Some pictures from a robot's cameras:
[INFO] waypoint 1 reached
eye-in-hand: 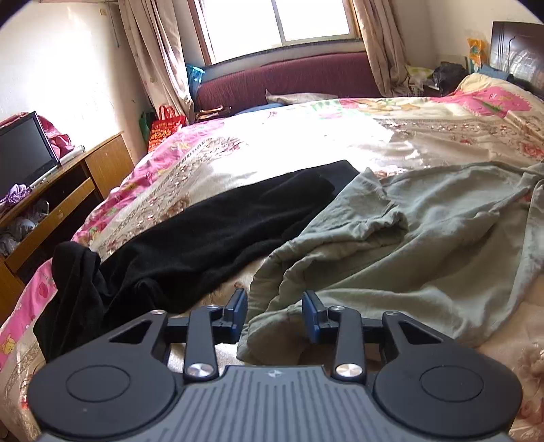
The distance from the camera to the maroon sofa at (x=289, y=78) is 1.86 m.
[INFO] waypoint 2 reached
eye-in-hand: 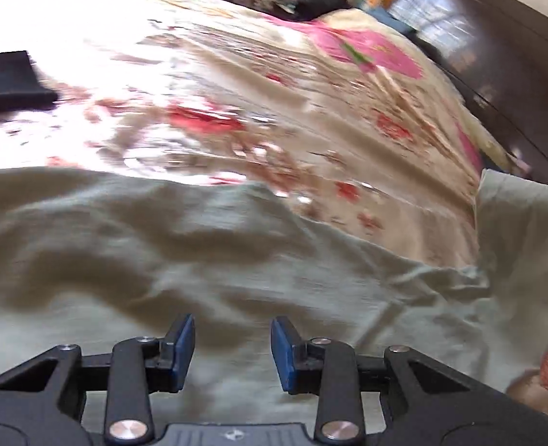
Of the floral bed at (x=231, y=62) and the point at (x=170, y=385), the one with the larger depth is the floral bed at (x=231, y=62).
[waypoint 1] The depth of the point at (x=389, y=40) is 1.51 m.
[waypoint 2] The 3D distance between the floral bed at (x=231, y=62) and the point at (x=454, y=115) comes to 0.61 m.
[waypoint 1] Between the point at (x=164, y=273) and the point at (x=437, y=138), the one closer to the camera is the point at (x=164, y=273).
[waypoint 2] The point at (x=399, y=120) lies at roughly 0.77 m from the camera.
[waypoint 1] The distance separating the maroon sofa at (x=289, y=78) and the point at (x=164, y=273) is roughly 2.11 m.
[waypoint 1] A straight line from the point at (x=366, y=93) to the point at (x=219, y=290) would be 2.18 m long.
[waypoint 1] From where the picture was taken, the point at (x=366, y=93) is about 1.84 m away.
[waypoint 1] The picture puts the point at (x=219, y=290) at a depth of 0.30 m.
